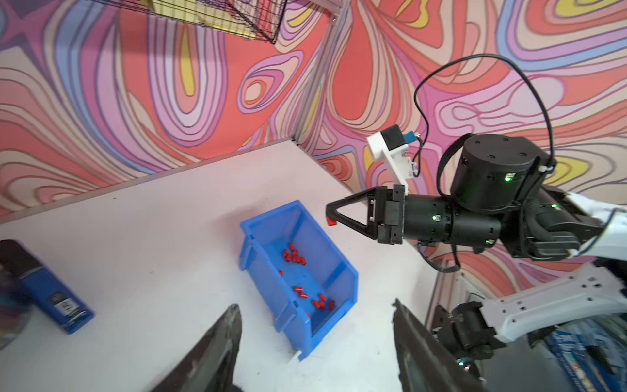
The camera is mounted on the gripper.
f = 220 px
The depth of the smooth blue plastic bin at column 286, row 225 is fifty-four centimetres.
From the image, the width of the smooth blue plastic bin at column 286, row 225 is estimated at seventeen centimetres.
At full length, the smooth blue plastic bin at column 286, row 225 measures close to twenty-five centimetres.
